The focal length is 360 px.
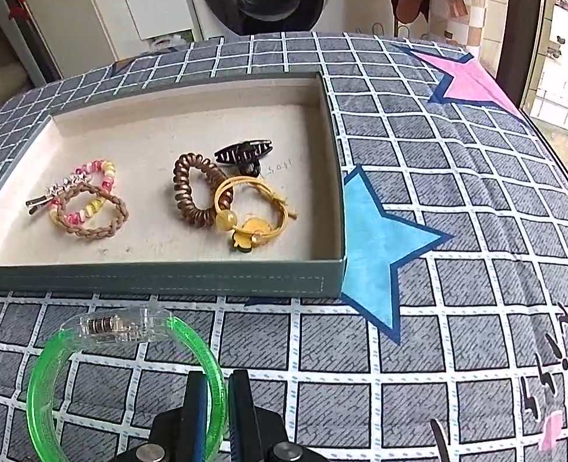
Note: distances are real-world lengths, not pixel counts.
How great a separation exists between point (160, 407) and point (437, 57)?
1.620 feet

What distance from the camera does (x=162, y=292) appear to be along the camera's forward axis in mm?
203

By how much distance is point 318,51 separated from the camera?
1.380 ft

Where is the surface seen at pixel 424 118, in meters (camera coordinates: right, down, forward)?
(0.134, -0.107, 0.309)

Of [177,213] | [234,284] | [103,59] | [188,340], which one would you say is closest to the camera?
[188,340]

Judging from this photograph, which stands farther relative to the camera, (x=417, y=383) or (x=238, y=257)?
(x=238, y=257)

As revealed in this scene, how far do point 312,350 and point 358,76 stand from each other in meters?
0.307

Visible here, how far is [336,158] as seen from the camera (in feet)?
0.764

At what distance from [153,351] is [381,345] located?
0.126 metres

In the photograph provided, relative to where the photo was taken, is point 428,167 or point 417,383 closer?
point 417,383

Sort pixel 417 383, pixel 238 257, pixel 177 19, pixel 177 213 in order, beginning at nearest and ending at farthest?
pixel 417 383, pixel 238 257, pixel 177 213, pixel 177 19

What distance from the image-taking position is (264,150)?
271mm

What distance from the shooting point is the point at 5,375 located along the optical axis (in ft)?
0.559

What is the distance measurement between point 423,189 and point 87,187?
0.254 metres

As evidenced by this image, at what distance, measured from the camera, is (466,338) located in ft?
0.591

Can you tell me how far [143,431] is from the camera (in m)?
0.154

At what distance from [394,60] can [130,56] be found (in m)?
1.181

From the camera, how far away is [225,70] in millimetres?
400

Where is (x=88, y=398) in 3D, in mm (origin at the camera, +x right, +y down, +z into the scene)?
(-108, 92, 165)

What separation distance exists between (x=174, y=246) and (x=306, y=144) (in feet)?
0.440

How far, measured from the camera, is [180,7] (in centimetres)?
123.0

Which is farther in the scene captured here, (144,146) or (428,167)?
(144,146)

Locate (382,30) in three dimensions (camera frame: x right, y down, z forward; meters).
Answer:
(0.434, -0.822, 1.282)
